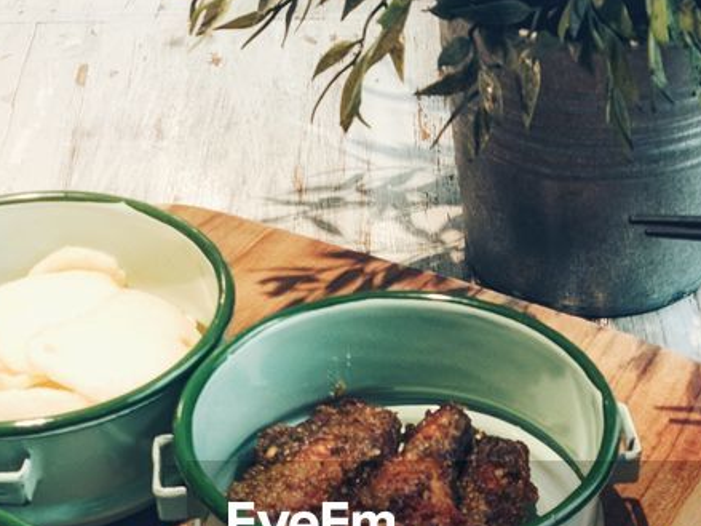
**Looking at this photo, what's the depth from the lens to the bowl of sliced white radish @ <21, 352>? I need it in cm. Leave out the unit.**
50.6

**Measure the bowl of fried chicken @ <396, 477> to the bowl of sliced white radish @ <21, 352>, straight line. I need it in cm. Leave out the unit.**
12.5

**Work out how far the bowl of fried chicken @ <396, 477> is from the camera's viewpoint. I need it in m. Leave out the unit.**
0.464

